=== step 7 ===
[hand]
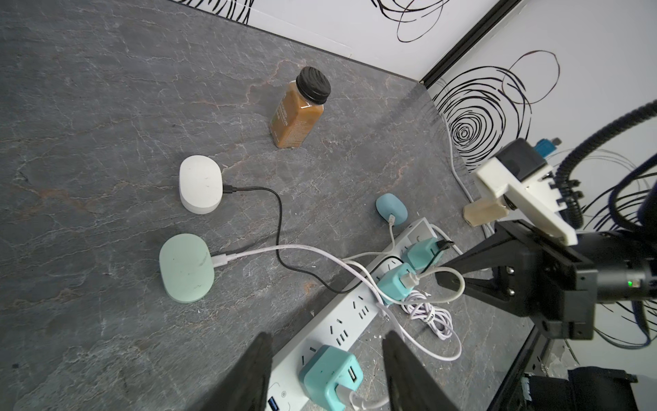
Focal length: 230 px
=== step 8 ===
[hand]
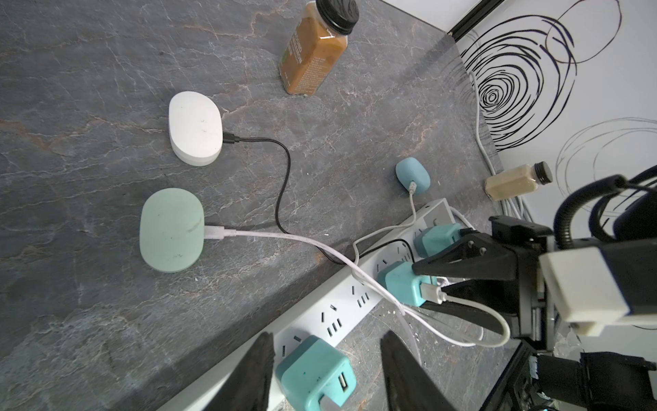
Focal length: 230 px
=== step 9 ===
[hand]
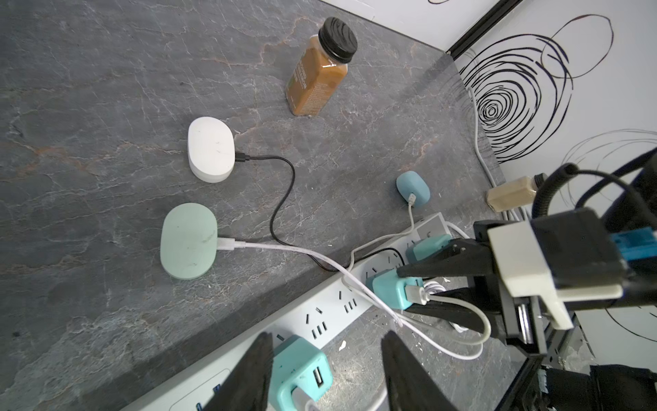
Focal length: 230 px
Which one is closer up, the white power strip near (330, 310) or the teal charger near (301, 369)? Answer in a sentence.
It looks like the teal charger is nearer.
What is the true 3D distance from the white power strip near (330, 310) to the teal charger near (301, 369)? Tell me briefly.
7.5 centimetres
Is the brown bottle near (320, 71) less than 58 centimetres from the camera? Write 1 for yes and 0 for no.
1
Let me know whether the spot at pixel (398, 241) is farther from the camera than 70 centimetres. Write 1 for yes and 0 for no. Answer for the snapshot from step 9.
0
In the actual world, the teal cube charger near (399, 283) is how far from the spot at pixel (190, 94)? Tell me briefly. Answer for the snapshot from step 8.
About 26.1 centimetres.
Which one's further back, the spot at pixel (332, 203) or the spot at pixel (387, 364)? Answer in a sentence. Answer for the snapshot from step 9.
That's the spot at pixel (332, 203).
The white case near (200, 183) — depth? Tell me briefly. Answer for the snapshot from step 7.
Close to 24.1 centimetres.
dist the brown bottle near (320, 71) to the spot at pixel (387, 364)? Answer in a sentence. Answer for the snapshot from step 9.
My estimate is 26.0 centimetres.
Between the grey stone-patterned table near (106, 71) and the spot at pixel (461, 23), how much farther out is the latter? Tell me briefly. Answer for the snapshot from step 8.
About 47.6 centimetres.
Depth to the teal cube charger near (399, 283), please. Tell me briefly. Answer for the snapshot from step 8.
Roughly 24.3 centimetres.
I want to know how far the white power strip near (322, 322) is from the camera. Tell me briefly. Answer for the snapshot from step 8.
Looks like 21.1 centimetres.
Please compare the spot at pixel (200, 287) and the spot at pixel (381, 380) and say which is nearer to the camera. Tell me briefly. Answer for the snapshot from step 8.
Closer: the spot at pixel (200, 287)
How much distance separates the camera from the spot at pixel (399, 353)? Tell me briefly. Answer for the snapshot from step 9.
About 7.7 centimetres.
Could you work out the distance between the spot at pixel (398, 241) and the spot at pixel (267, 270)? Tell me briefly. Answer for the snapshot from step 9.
Looks like 17.6 centimetres.
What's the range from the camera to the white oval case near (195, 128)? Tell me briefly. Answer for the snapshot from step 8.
Around 19.4 centimetres.
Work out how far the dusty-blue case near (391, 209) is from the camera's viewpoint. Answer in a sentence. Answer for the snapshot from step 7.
It's 40.3 centimetres away.
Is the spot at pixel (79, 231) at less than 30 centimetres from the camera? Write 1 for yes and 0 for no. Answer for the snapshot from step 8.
1
